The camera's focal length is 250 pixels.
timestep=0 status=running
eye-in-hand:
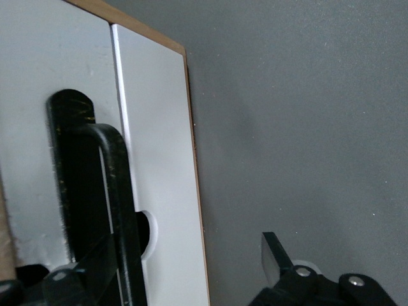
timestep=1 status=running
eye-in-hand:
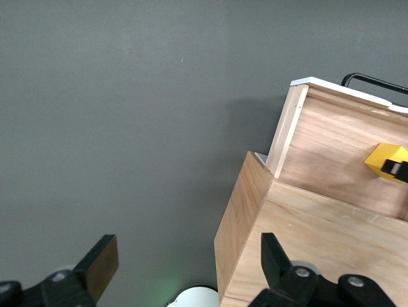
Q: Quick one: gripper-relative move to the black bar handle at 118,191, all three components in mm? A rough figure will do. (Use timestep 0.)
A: left 37, up 45 and back 27
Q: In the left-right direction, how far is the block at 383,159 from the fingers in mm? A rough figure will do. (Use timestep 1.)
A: right 322
